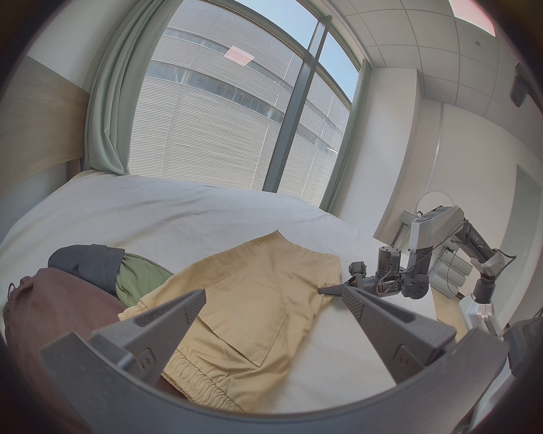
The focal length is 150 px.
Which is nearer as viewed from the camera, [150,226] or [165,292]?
[165,292]

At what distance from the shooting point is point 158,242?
0.950ft

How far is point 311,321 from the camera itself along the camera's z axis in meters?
0.22

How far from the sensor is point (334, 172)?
76.54 inches

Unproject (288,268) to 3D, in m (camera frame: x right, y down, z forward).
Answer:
(0.045, 0.133, 0.367)

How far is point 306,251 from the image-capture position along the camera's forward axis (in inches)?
19.12

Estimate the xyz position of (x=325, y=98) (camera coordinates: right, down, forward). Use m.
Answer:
(0.690, -1.519, 1.488)

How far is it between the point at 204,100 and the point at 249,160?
0.67 metres

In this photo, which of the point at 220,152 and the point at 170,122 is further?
the point at 220,152

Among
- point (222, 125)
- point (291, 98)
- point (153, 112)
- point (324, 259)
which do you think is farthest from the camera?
point (291, 98)

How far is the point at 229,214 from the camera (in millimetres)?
610

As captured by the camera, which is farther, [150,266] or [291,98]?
[291,98]

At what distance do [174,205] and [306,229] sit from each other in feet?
1.98

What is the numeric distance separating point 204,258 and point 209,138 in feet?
3.73

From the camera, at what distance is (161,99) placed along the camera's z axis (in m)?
0.68

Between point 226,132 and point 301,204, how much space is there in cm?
93.2

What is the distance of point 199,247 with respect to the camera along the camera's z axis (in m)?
0.33

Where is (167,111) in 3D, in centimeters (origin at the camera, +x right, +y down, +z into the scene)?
(-72.5, -74.0, 74.1)

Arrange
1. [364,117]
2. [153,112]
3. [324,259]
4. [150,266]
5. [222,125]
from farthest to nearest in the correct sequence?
1. [364,117]
2. [222,125]
3. [153,112]
4. [324,259]
5. [150,266]

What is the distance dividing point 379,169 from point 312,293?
2.08m

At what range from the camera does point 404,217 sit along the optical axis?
174.7cm

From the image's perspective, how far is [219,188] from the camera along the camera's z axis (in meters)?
1.00

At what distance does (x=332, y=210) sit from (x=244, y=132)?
1659 millimetres
